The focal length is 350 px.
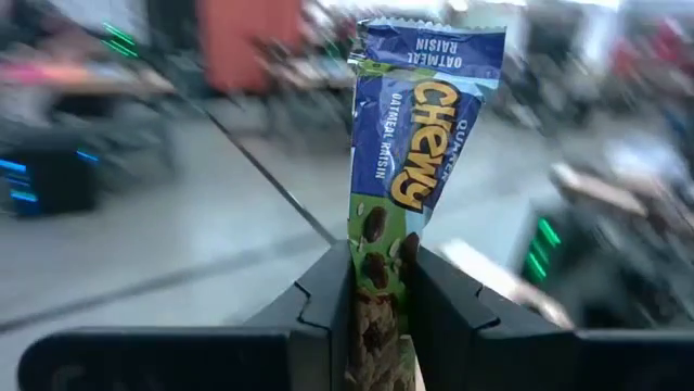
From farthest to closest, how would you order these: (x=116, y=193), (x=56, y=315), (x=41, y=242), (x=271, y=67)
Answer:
(x=271, y=67), (x=116, y=193), (x=41, y=242), (x=56, y=315)

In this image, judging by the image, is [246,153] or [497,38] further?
[246,153]

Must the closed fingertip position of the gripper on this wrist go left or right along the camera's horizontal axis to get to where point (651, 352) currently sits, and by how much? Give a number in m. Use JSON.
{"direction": "right", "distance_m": 0.020}

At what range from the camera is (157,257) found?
7.515 feet

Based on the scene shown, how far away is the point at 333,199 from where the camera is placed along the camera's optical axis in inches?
124.22

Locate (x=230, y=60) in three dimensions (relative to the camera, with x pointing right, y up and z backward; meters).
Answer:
(-1.262, 1.456, -3.692)

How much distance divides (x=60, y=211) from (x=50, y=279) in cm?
76.8

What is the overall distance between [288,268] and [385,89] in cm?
233.4

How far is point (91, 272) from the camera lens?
2.12 meters

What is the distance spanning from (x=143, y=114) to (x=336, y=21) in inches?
79.55

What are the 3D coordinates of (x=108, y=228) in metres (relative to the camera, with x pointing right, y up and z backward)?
(-1.733, -0.218, -2.502)

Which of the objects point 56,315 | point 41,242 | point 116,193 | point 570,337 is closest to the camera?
point 570,337

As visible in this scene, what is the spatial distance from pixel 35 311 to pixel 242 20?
296.0 cm

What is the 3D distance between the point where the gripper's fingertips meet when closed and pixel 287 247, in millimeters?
2484

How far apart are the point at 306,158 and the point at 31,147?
2269mm

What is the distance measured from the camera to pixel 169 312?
6.281ft

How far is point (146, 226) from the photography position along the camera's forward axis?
8.427 feet

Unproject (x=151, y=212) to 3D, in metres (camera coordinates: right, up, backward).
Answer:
(-1.551, -0.110, -2.725)

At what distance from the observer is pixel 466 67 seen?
3.42 inches

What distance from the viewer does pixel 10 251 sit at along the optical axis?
222.3 centimetres

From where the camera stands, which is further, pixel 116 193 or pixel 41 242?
pixel 116 193

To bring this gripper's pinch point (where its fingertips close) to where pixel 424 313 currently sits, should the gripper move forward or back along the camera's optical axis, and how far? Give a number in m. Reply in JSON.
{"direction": "back", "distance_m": 0.030}

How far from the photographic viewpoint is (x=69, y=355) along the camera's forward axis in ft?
0.11

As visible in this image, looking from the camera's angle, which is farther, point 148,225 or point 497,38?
point 148,225

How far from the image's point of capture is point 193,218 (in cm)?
271.0

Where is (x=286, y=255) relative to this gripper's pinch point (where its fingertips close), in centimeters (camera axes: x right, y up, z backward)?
(-44.8, -38.0, -233.3)

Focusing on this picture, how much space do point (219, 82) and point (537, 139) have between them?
3739 millimetres
